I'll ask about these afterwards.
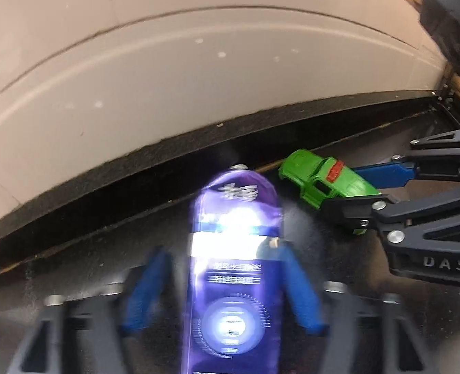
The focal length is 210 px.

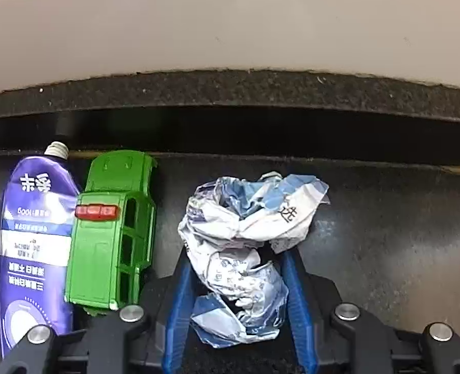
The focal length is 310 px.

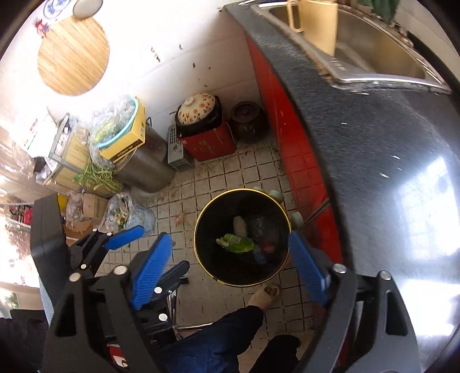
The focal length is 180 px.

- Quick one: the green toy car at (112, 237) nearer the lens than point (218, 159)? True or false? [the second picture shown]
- true
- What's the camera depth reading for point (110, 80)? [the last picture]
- about 24.8 in
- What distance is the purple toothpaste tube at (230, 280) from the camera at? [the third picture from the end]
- about 3.6 in
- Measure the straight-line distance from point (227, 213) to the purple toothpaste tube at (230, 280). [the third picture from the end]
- about 1.4 in
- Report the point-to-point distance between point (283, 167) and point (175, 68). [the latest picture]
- about 30.6 in
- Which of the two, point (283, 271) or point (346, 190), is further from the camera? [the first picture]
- point (346, 190)
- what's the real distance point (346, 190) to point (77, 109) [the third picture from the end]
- about 7.1 in
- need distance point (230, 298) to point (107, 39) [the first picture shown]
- about 5.9 in
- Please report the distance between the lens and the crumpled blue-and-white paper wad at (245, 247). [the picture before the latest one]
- about 4.3 in
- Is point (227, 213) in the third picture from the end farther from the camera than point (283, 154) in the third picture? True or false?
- false
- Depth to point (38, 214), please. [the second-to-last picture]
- about 5.1 in
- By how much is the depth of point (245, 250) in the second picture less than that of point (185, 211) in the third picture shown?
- 35.4 in
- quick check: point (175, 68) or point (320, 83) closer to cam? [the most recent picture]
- point (320, 83)
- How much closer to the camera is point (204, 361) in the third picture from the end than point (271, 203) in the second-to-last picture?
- 1.5 in
